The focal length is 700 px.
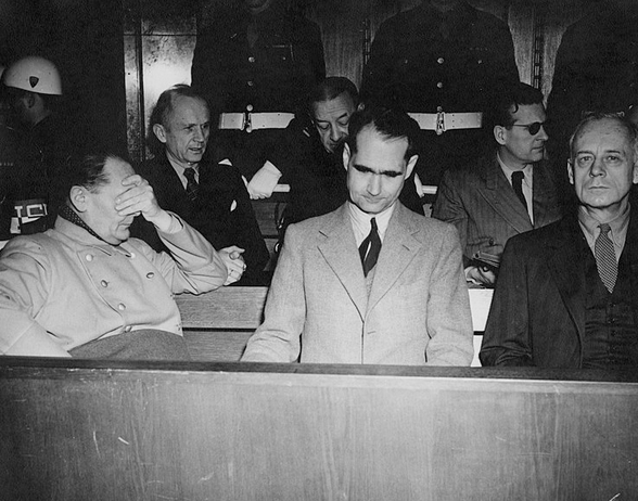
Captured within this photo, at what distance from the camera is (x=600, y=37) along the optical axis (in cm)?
352

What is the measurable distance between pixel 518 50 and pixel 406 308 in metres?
2.83

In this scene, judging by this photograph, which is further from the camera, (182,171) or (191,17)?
(191,17)

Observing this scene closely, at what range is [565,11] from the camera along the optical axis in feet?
13.1

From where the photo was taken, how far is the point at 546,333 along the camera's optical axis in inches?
70.5

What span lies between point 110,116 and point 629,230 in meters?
3.01

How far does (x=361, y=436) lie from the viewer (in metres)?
1.24

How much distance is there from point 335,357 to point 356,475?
0.53 meters

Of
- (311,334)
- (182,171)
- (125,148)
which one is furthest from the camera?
(125,148)

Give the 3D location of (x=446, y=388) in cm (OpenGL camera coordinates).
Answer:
(22, -24, -120)

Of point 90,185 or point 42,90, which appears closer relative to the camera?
point 90,185

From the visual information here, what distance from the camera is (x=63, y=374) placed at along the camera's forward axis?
1.27 metres

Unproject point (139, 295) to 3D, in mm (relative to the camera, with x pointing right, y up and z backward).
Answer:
(-490, -123, -1910)

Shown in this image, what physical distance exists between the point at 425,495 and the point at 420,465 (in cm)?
6

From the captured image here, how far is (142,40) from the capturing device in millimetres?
4125

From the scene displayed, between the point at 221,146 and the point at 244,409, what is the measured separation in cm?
254

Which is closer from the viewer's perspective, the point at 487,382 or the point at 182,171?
the point at 487,382

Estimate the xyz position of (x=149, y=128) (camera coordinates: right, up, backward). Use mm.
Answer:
(-932, 670, -3836)

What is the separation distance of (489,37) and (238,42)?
132 cm

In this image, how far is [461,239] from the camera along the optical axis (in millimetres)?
2688

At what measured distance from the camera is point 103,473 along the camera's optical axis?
1297 millimetres

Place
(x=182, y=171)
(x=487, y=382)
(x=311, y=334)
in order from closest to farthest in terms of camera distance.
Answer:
1. (x=487, y=382)
2. (x=311, y=334)
3. (x=182, y=171)

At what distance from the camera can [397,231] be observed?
1.79 metres
